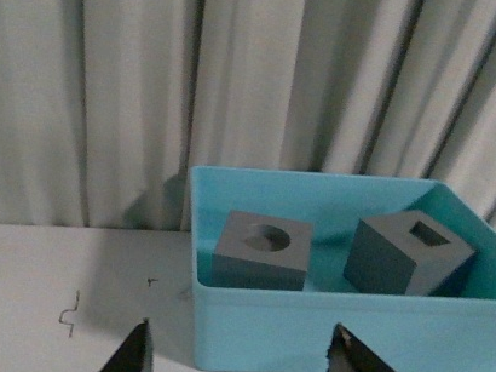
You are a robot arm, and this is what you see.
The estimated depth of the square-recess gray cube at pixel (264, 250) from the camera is 47.5 cm.
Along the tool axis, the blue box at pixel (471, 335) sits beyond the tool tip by 23.2 cm.
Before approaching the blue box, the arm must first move 23.6 cm to the right and 21.7 cm down.
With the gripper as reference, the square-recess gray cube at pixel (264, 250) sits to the right.
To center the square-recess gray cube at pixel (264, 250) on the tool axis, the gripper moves 6.8 cm to the right and 18.9 cm down.
